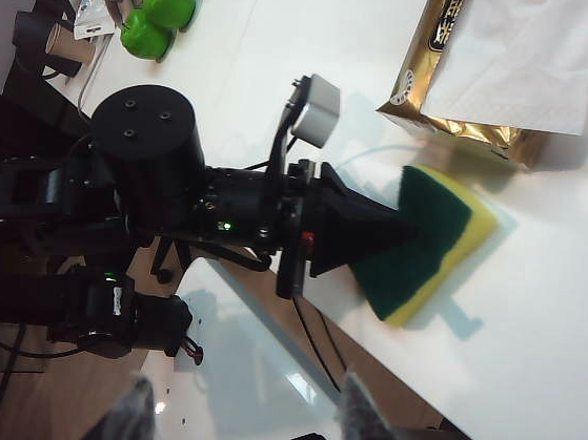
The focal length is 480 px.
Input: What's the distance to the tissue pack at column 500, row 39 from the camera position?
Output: 10.8 inches
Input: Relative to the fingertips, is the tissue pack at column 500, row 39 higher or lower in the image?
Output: higher
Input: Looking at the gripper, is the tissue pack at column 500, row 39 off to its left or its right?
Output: right
